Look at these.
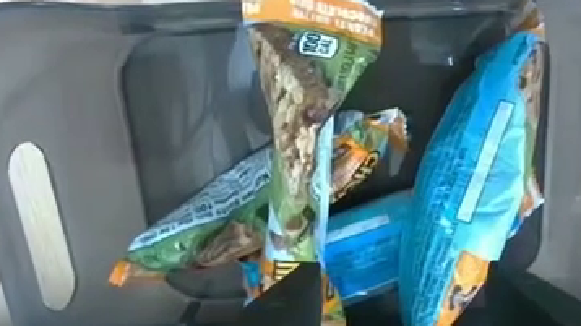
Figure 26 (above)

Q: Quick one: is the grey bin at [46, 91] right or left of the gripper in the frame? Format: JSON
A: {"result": "left"}
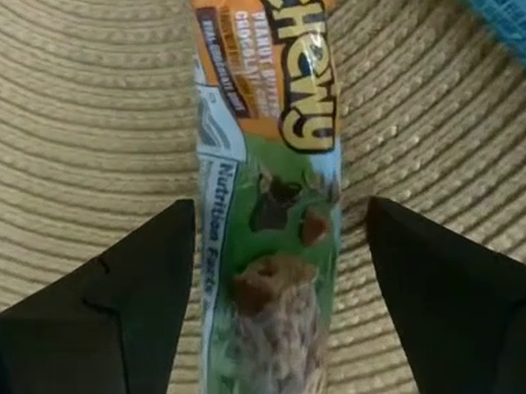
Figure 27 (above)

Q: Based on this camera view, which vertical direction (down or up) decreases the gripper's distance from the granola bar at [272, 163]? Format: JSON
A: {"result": "up"}
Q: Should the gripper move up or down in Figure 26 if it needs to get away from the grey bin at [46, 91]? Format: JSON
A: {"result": "down"}
